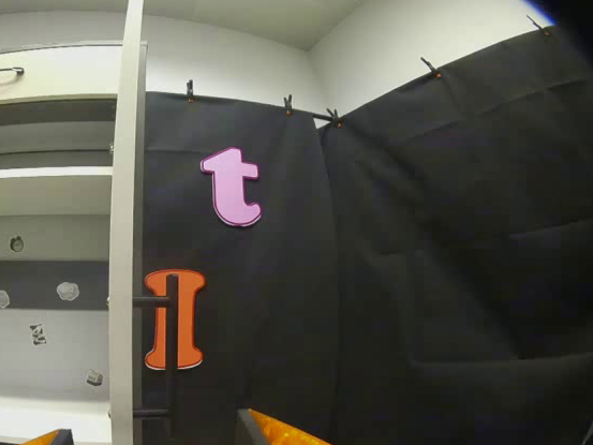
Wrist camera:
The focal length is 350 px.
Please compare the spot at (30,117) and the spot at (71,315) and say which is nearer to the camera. The spot at (30,117).
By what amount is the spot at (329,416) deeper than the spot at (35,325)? 17.4 inches.
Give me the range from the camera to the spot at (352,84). 82.7 inches.
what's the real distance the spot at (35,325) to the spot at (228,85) 73.8 inches.
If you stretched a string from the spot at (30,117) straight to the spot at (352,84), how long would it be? 78.9 inches.
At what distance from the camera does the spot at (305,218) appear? 45.8 inches.
